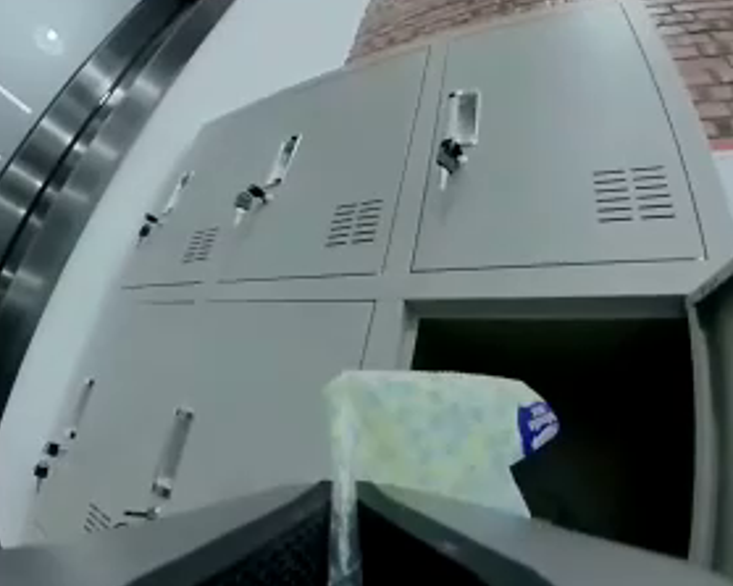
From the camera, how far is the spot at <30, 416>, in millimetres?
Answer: The camera is 549 millimetres from the spot at <30, 416>.
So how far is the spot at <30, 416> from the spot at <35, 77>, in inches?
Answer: Best guess: 30 inches.
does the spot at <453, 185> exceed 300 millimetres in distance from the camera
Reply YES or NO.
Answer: YES
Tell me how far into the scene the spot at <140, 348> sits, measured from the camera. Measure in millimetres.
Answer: Roughly 554 millimetres from the viewpoint.
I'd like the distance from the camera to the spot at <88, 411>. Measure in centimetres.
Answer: It's 55 centimetres away.
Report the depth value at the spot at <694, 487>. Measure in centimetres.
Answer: It's about 20 centimetres away.
